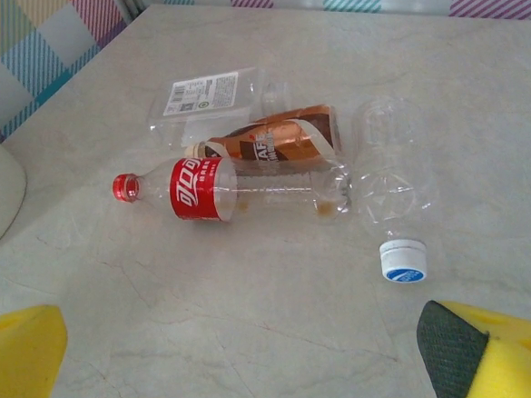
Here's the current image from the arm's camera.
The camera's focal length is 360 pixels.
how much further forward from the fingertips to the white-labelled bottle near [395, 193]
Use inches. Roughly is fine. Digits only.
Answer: 7
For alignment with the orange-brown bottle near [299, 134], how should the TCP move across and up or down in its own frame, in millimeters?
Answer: right by 56 and down by 28
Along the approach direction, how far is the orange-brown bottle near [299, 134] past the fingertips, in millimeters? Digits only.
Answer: 248
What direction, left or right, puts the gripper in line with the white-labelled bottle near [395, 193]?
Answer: right
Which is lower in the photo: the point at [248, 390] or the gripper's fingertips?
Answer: the point at [248, 390]
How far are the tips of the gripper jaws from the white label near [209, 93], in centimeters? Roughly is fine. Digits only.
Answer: 36
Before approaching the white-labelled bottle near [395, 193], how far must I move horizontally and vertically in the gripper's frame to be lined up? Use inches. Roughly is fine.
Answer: right by 5 and down by 2
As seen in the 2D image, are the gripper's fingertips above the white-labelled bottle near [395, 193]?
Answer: no
